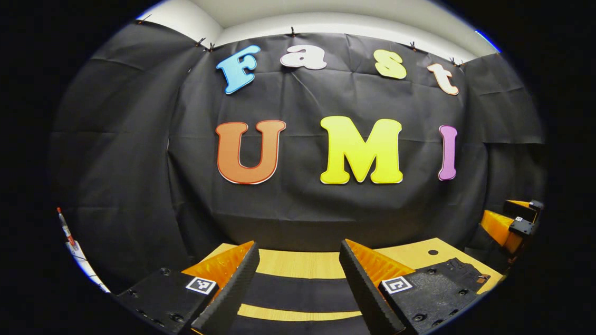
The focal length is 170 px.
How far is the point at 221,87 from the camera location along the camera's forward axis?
2.296ft

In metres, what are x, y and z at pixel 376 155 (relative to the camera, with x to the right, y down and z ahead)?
(0.304, -0.055, 0.601)

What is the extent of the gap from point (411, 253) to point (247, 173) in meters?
0.756

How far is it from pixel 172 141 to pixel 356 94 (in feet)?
2.869

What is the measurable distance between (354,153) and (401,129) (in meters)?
0.253

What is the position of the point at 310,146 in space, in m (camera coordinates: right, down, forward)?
(0.047, -0.093, 0.637)

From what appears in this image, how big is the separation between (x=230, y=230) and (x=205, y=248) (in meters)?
0.220

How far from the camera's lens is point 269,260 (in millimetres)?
512

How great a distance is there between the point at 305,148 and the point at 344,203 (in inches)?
10.86

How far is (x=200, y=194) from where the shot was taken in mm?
647

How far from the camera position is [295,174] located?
630 mm

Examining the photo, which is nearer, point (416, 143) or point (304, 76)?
point (416, 143)

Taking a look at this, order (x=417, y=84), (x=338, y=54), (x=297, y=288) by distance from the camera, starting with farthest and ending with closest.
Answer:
(x=338, y=54), (x=417, y=84), (x=297, y=288)

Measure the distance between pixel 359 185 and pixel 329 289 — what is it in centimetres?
42.5

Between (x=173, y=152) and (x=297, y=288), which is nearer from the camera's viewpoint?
(x=297, y=288)

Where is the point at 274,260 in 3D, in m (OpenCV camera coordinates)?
(-0.087, 0.377, 0.512)

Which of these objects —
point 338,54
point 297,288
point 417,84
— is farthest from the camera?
point 338,54

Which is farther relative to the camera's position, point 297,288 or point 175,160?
point 175,160

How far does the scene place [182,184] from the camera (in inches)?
25.85

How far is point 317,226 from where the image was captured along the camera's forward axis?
1.960 feet

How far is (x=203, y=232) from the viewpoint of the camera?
0.660 meters

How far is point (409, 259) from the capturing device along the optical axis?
0.430m

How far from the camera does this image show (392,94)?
62.2 centimetres
